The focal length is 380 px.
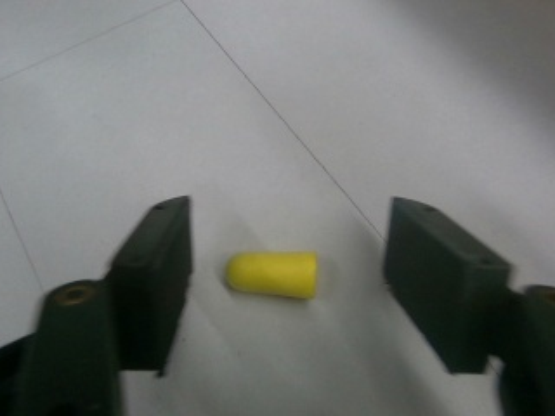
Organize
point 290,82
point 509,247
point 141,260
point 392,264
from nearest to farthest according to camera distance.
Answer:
point 141,260 → point 392,264 → point 509,247 → point 290,82

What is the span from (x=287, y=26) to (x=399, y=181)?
77mm

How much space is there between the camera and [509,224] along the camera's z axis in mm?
121

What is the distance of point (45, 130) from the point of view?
0.420 ft

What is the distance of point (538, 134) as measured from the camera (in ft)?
0.44

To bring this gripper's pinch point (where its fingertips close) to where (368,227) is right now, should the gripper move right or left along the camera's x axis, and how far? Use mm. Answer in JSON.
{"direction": "right", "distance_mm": 26}

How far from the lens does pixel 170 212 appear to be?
8.2 centimetres

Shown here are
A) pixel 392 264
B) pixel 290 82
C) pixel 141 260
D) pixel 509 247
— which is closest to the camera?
pixel 141 260

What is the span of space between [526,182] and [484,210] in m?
0.02

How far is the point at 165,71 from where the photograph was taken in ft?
0.46

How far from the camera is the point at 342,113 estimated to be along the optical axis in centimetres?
13.6

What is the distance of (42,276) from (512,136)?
0.16 metres

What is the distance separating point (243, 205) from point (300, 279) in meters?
0.03

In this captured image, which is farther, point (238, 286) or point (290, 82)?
point (290, 82)

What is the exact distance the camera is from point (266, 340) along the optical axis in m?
0.10

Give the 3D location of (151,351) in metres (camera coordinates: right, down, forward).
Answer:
(-0.022, 0.025, 0.065)

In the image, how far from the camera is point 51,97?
0.437ft

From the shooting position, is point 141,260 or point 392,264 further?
point 392,264

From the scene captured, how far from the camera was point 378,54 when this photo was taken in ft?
0.48

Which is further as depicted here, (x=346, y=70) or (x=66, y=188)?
(x=346, y=70)

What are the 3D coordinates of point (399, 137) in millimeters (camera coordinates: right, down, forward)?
(42, -24, 132)

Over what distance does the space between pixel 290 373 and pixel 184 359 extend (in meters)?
0.03

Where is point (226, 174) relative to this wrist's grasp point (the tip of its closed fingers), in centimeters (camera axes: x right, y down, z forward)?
(-1.9, -1.8, 1.2)

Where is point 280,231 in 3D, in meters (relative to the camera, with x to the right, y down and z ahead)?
(0.001, 0.007, 0.117)

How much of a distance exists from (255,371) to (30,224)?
8.3 centimetres

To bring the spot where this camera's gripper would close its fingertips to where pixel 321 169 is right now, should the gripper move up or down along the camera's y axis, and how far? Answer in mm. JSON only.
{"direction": "up", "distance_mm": 19}

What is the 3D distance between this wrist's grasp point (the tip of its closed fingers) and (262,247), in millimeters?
9
